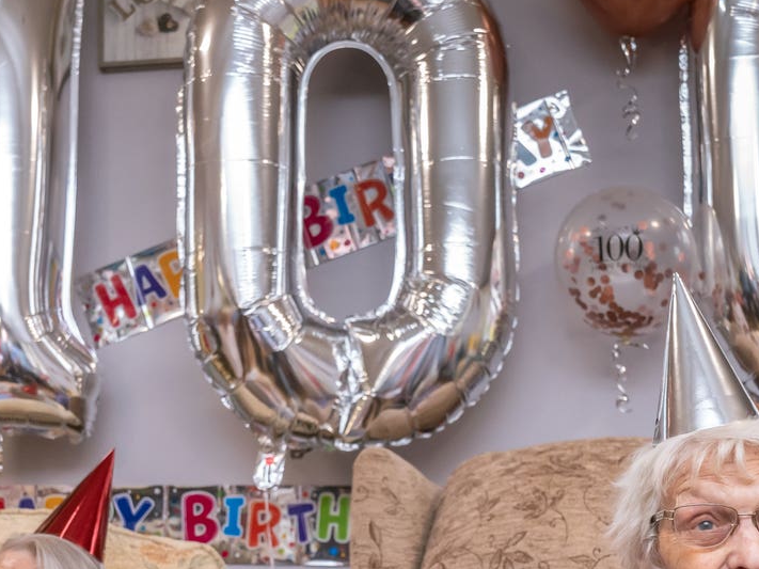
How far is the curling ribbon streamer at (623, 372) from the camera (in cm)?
272.1
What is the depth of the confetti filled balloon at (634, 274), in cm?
249.0
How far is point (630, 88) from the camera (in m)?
2.775
